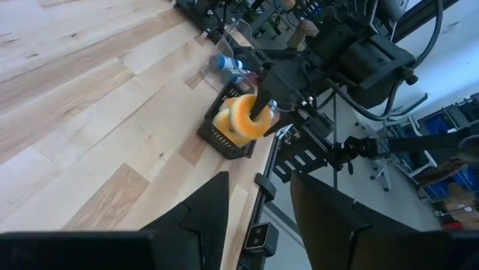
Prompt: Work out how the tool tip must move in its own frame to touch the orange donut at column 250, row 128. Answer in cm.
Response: Measured from the fingertips in gripper coordinates, the orange donut at column 250, row 128 lies 0.5cm right, 7.4cm down and 30.5cm forward.

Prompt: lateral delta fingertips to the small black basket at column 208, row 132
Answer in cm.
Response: The lateral move that lines the hand up with the small black basket at column 208, row 132 is 7.1cm left.

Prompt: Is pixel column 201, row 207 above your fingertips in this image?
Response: No.

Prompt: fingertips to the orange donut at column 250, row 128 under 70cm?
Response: yes

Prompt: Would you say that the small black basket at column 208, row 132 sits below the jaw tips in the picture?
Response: No.

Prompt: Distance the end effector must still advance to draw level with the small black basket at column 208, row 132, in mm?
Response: To be level with the small black basket at column 208, row 132, the gripper must still advance 324mm.

